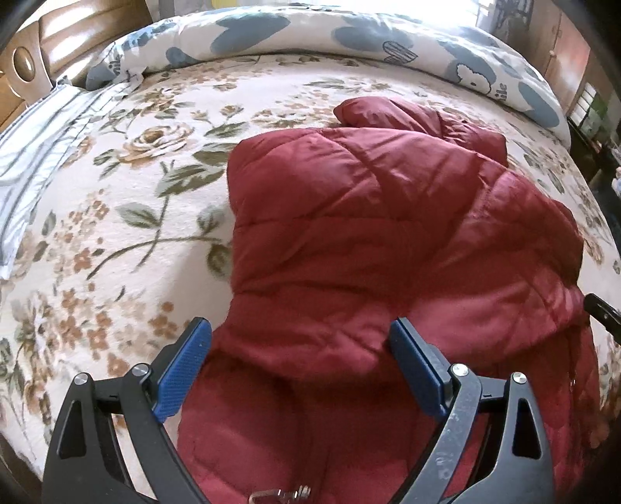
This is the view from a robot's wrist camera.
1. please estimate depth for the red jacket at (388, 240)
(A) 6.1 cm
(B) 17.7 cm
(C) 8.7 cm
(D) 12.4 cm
(D) 12.4 cm
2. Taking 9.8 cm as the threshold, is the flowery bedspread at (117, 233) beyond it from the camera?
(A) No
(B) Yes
(B) Yes
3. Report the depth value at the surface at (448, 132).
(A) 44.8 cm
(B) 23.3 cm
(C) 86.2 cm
(B) 23.3 cm
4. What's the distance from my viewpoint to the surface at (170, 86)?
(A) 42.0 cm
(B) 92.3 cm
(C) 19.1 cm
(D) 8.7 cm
(A) 42.0 cm
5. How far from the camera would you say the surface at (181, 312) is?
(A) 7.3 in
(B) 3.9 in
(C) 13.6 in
(A) 7.3 in
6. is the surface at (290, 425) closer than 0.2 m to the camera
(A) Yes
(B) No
(A) Yes
